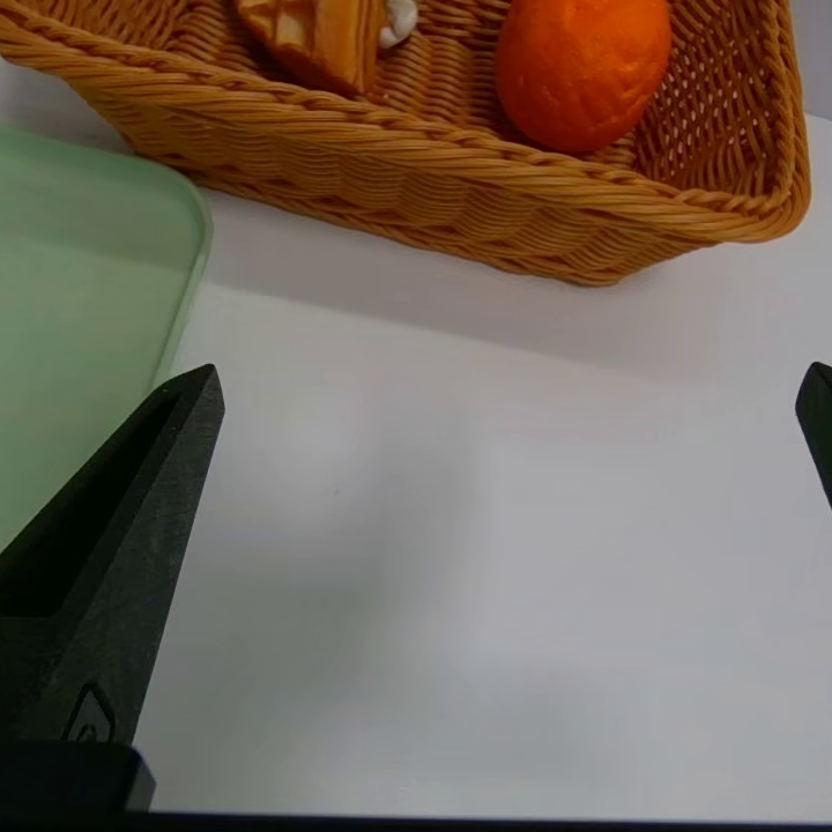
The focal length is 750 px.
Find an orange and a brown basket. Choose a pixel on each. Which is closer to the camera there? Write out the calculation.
Orange: at (582, 47), depth ≈ 30.0 cm
Brown basket: at (414, 169), depth ≈ 24.5 cm
Depths: 24.5 < 30.0
Closer to the camera: brown basket
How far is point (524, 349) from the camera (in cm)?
31.9
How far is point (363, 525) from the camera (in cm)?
26.9
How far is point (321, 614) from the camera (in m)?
0.253
